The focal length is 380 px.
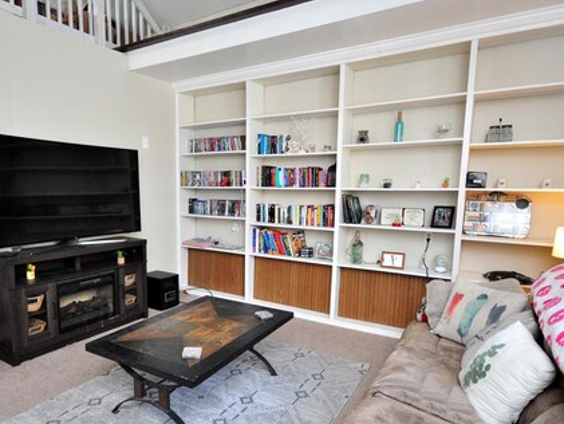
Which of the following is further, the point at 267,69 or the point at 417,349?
the point at 267,69

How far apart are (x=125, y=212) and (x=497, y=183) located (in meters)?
3.26

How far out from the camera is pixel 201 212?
451 centimetres

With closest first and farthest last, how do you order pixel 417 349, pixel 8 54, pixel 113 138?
1. pixel 417 349
2. pixel 8 54
3. pixel 113 138

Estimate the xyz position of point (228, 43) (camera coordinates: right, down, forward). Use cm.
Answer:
(-48, -145, 335)

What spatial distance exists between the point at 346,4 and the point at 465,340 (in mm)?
2344

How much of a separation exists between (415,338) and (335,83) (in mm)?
2557

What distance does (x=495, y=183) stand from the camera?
3.36 m

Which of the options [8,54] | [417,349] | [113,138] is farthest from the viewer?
[113,138]

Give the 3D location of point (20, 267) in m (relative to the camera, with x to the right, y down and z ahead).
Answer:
(-1.97, 0.42, 2.64)

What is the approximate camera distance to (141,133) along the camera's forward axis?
4.01m

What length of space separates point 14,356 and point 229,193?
2.74 meters

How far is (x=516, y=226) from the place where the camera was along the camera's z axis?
3.18 m

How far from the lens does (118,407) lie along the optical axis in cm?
204

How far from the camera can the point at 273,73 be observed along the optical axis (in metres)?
3.87

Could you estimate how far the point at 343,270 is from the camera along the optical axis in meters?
3.71

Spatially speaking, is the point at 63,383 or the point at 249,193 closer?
the point at 63,383

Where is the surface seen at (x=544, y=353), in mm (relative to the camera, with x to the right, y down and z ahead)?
(981, 540, 1565)

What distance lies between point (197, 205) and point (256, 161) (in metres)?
0.95

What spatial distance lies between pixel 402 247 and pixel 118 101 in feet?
10.2

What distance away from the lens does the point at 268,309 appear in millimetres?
2697

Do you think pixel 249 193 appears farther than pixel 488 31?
Yes

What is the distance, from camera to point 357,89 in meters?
3.83
